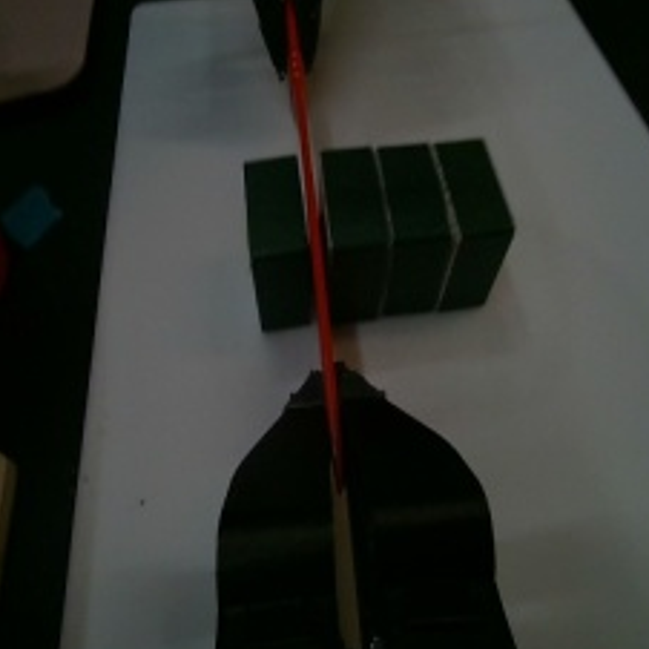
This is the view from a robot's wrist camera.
Tell me the width of the block at (277, 225) in the real world. Report lengths in mm. Tell me briefly. Looks like 18 mm.
